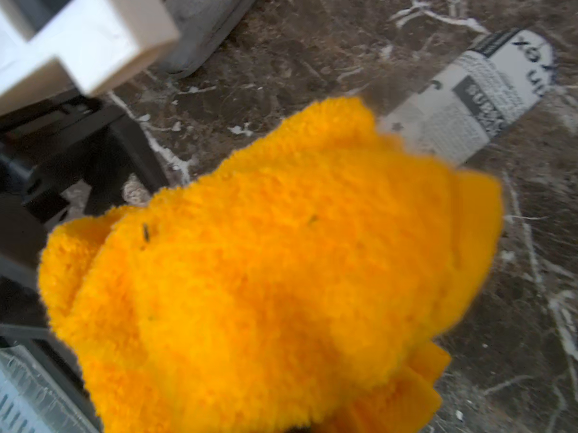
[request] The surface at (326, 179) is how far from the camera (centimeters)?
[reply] 6.6 cm
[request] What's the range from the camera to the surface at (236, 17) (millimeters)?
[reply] 302 mm
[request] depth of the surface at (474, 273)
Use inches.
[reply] 3.0 in
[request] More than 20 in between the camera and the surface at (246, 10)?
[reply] no
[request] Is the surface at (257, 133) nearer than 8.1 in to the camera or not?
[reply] no
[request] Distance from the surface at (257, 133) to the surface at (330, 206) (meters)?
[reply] 0.248 m
